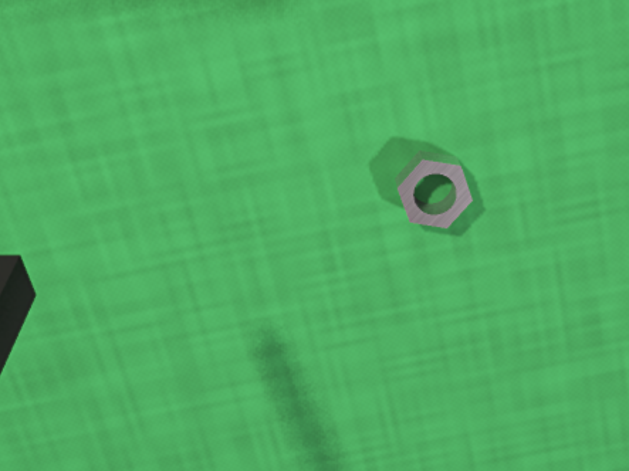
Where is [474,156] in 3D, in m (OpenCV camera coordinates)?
(0.039, -0.019, 0.208)

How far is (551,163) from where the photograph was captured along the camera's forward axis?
0.208 meters

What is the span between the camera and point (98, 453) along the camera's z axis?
240mm

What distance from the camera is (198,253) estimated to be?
0.218 m

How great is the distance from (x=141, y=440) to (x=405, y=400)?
2.85 inches

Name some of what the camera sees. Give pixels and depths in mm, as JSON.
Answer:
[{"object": "nut", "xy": [439, 209], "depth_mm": 207}]

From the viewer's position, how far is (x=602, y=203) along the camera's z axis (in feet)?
0.693

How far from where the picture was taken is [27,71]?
0.202 metres

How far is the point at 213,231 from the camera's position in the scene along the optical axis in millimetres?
216

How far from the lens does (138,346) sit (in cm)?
22.8

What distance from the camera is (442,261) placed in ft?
0.715

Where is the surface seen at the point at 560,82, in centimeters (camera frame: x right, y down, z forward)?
(5.9, -3.7, 20.0)
